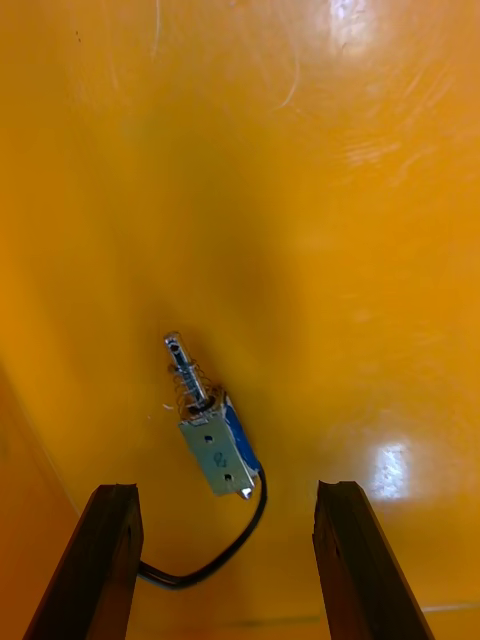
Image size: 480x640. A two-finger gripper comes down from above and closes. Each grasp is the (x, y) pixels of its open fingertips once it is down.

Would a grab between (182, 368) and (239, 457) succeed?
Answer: No

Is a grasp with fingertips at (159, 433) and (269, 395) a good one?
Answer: Yes

